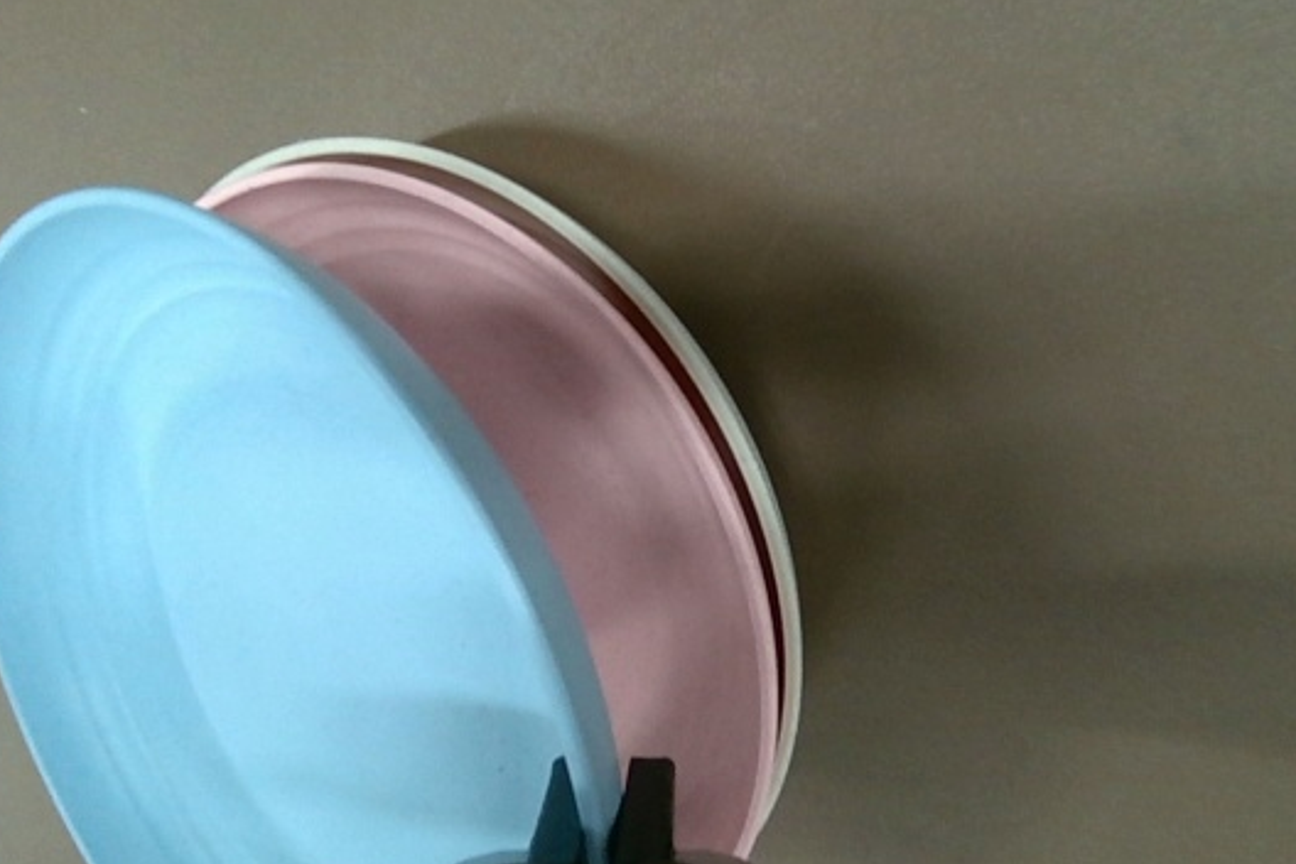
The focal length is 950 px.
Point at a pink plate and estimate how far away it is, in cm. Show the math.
Position in the image: (639, 511)
Opposite edges: (348, 162), (779, 738)
Size in the image = sqrt((779 - 348)^2 + (738 - 162)^2) = 719 px
Real size ≈ 14.1 cm
Distance from the camera = focal length * real size / size in the image = 950 * 14.1 / 719 = 18.6 cm
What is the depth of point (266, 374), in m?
0.188
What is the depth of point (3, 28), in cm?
28.1
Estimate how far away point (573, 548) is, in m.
0.197
